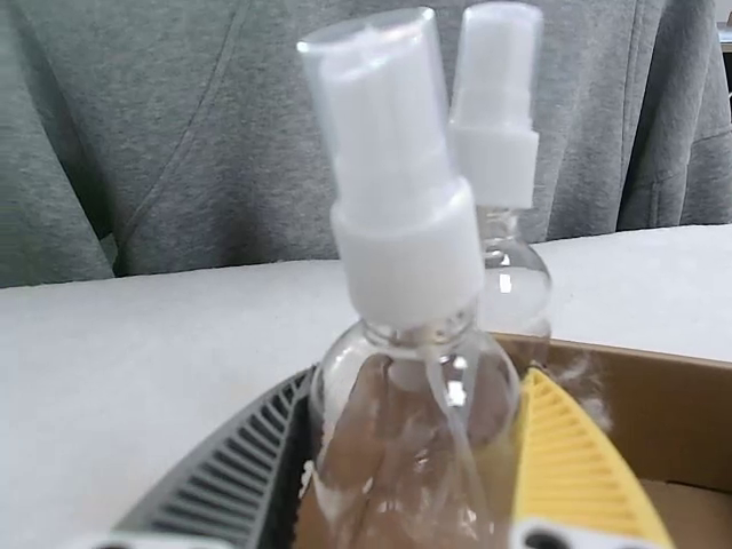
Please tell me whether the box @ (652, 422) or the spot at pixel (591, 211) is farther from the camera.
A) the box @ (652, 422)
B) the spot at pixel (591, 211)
B
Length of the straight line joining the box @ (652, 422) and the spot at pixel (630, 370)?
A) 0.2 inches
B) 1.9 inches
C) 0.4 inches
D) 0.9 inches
D
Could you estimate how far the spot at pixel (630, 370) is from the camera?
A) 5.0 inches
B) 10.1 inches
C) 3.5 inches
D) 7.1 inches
D
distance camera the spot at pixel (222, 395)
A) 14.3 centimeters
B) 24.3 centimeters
B
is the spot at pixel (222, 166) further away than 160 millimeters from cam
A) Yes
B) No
A
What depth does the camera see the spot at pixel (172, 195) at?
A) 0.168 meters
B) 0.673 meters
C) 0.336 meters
C
